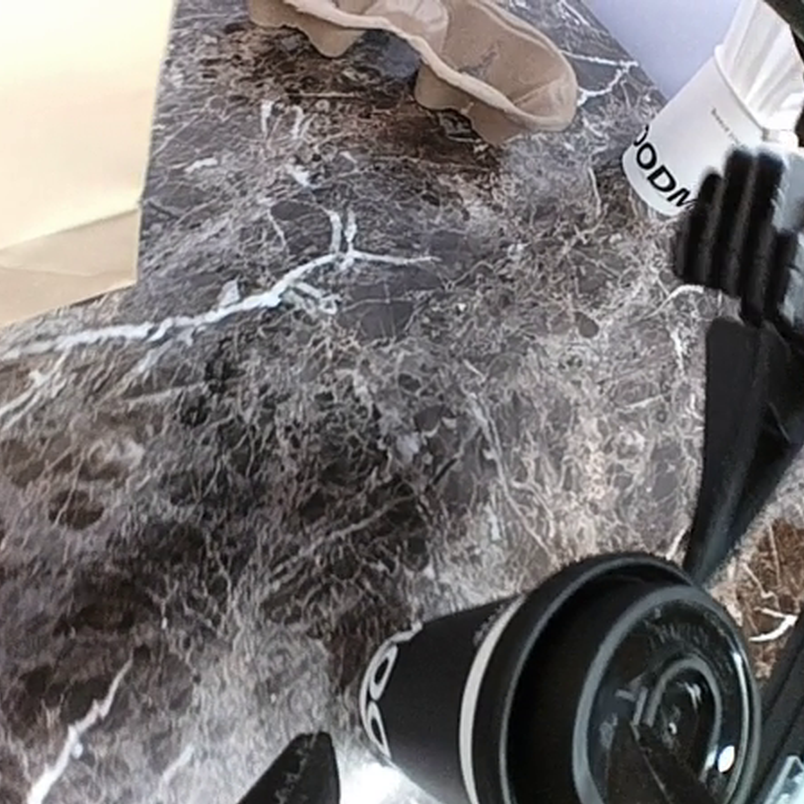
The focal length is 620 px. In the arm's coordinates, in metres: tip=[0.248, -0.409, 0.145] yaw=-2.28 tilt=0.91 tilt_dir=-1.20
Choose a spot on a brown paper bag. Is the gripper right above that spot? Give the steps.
Brown paper bag: at (27, 94)
Spot straight below the gripper: (281, 700)
Error right in the image ≈ -0.105 m
Error up in the image ≈ 0.129 m
Image right, in the arm's axes = (cos(yaw), sin(yaw)) = (cos(-2.28), sin(-2.28)) = (-0.651, -0.759)
Image up, in the arm's axes = (-sin(yaw), cos(yaw)) = (0.759, -0.651)
Move = error right × image right + error up × image up = -0.105 × (-0.651, -0.759) + 0.129 × (0.759, -0.651) = (0.166, -0.004) m
Goal = tip + move = (0.248, -0.409) + (0.166, -0.004) = (0.414, -0.413) m
Distance to move = √(0.166² + (-0.004)²) = 0.166 m
Lined up (within 0.02 m)? 0.166 ≥ 0.02, so no
